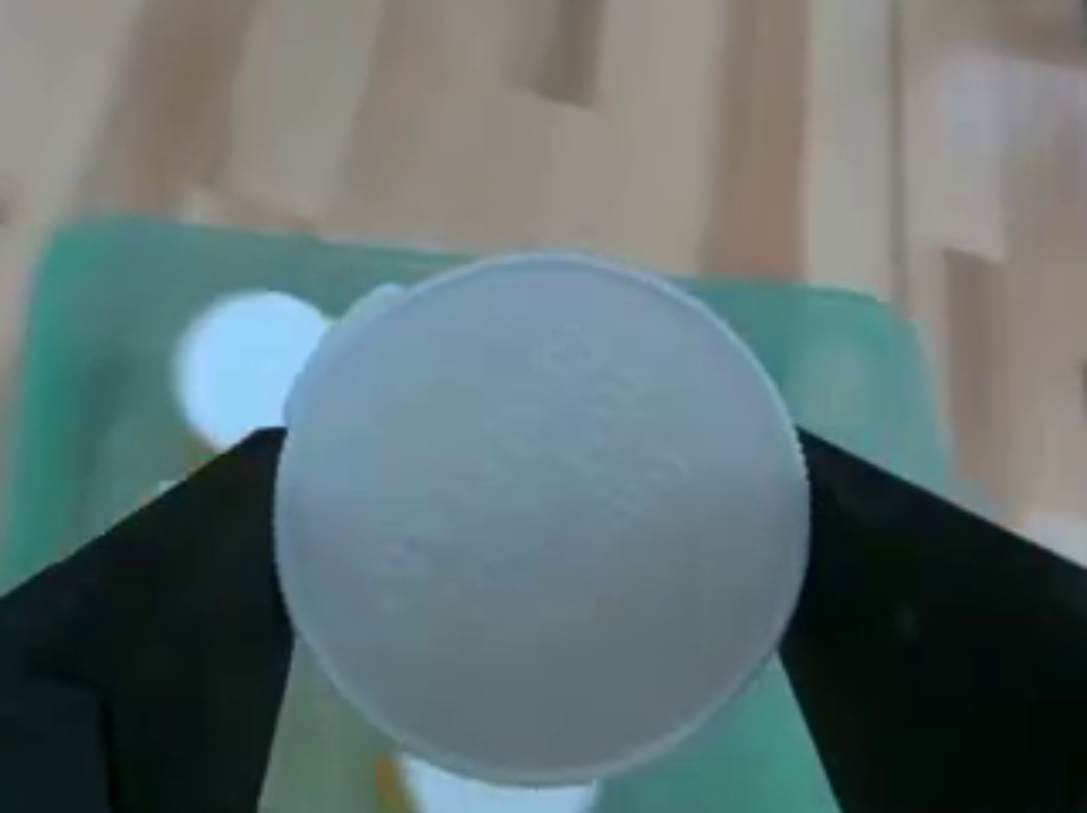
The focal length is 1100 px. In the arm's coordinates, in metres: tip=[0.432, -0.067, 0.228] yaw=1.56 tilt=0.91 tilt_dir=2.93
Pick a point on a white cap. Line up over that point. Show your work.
White cap: at (540, 519)
Spot straight below the gripper: (540, 480)
Offset right in the image ≈ -0.006 m
Offset up in the image ≈ -0.009 m
Image right, in the arm's axes = (cos(yaw), sin(yaw)) = (cos(1.56), sin(1.56)) = (0.011, 1.000)
Image up, in the arm's axes = (-sin(yaw), cos(yaw)) = (-1.000, 0.011)
Move = offset right * image right + offset up * image up = -0.006 * (0.011, 1.000) + (-0.009) * (-1.000, 0.011) = (0.009, -0.006) m
New position = tip + move = (0.432, -0.067) + (0.009, -0.006) = (0.441, -0.073) m
Distance to move = sqrt(0.009^2 + (-0.006)^2) = 0.011 m
Lined up before the move (within 0.02 m)? 0.011 < 0.02, so yes
